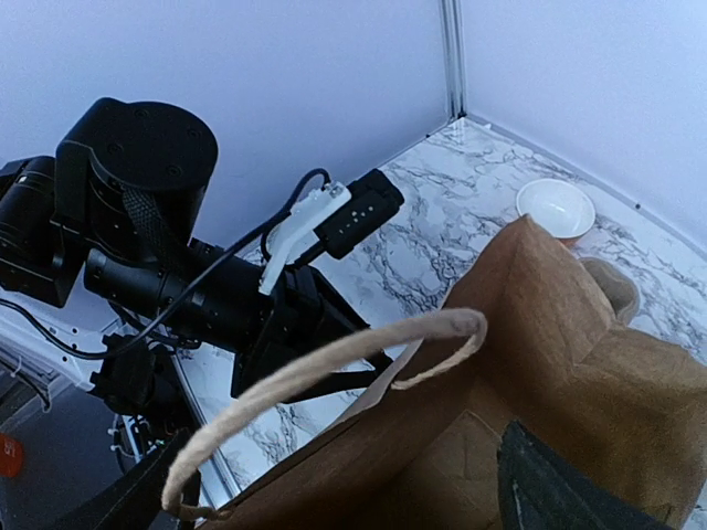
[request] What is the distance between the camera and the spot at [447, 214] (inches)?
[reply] Around 22.9 in.
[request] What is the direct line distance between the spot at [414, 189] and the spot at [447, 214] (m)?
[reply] Close to 0.084 m.
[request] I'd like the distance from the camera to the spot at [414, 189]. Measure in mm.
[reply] I'd estimate 634 mm.
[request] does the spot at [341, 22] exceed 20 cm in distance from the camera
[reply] Yes
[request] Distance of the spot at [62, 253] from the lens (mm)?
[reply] It's 168 mm away.
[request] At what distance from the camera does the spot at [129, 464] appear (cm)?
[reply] Around 42.1 cm.
